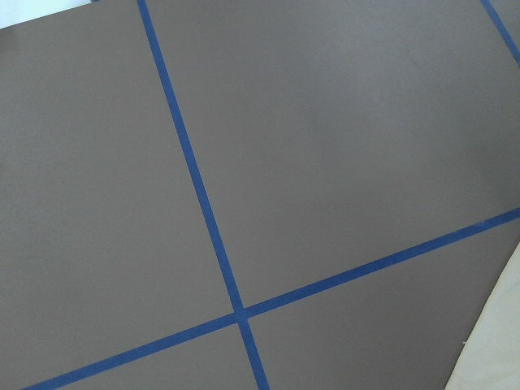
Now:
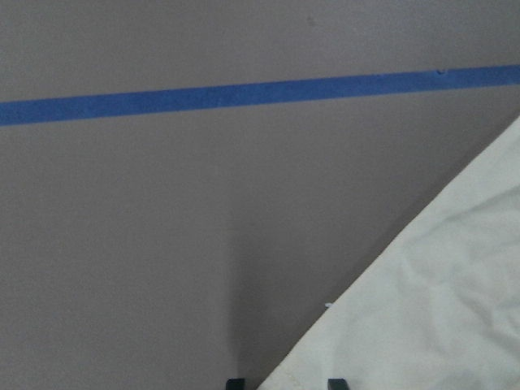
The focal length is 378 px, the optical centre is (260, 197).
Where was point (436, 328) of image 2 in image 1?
[516, 342]
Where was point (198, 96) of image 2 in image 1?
[379, 261]
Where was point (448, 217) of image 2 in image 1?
[506, 288]
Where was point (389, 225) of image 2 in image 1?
[480, 298]
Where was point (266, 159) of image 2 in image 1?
[417, 282]
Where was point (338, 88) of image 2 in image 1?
[437, 241]
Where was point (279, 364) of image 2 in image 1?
[451, 374]
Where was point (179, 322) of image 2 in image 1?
[403, 364]
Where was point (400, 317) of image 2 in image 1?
[498, 340]
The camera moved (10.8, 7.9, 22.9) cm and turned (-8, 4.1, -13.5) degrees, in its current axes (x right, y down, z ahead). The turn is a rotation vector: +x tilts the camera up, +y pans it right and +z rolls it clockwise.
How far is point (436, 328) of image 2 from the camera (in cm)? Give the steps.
Match in image 1: (516, 342)
Lens distortion: small
Without the rotation = (516, 342) rotated by (8, -4.1, 13.5) degrees = (436, 327)
Parallax in y = 327 - 328 = -1 px, too small to triangulate
Depth by eye ~ 16.7 cm
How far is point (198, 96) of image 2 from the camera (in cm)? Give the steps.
Match in image 1: (379, 261)
Lens distortion: small
Without the rotation = (379, 261) rotated by (8, -4.1, 13.5) degrees = (337, 229)
Parallax in x = 337 - 198 = 139 px
Pixels from centre = 337 - 260 = 77 px
Depth = (focal length * move right - pixels from centre * move ahead) / parallax = (378 * 10.8 - 77 * 22.9) / 139 = (4082.4 - 1763.3) / 139 = 2319.1 / 139 = 16.7 cm
